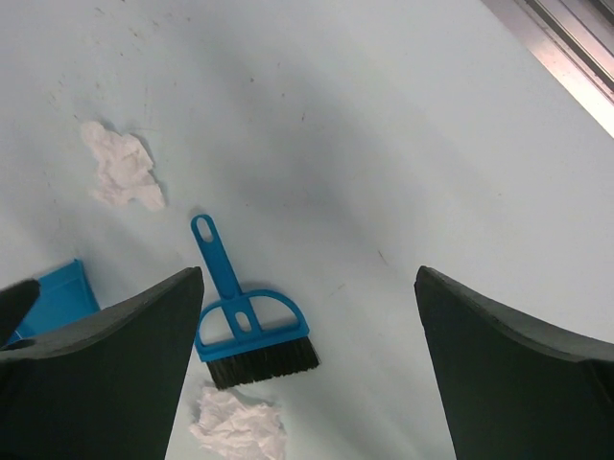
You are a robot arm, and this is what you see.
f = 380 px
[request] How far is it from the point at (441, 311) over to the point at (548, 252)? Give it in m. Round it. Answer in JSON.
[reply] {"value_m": 0.19}
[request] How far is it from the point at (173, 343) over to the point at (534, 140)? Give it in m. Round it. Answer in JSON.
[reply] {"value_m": 0.26}
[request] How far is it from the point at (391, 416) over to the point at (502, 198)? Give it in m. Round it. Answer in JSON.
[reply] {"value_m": 0.20}
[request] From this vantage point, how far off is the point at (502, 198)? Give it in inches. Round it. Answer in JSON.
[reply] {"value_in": 10}
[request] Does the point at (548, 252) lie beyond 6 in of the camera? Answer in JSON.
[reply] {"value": true}
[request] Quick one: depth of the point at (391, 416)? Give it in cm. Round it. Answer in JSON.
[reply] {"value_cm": 32}
